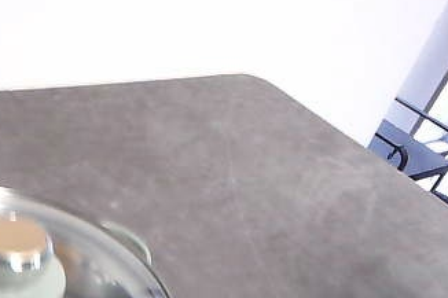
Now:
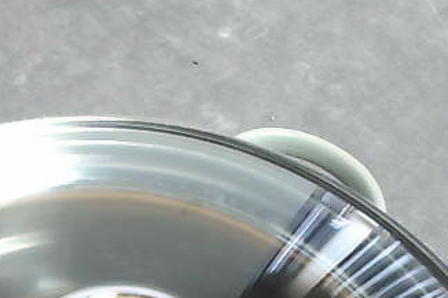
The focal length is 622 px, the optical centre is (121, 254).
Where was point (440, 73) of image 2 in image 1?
[237, 250]
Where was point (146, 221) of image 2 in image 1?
hidden
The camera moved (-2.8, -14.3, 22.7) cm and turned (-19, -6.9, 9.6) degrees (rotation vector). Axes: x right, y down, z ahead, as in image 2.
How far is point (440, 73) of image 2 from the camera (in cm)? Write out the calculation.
Match in image 1: (237, 250)
Lens distortion: small
With the camera's turn undone = (237, 250) rotated by (19, 6.9, -9.6) degrees = (307, 4)
Shift in x = 307 - 440 = -133 px
Pixels from centre = 307 - 121 = 186 px
Depth = (focal length * move right - pixels from centre * move ahead) / shift = (622 * (-2.8) - 186 * 22.7) / (-133) = (-1741.6 - 4222.2) / (-133) = -5963.8 / (-133) = 44.8 cm
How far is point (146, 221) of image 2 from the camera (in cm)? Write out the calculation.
Match in image 1: hidden, so can't triangulate
Estimated depth ≈ 19.3 cm
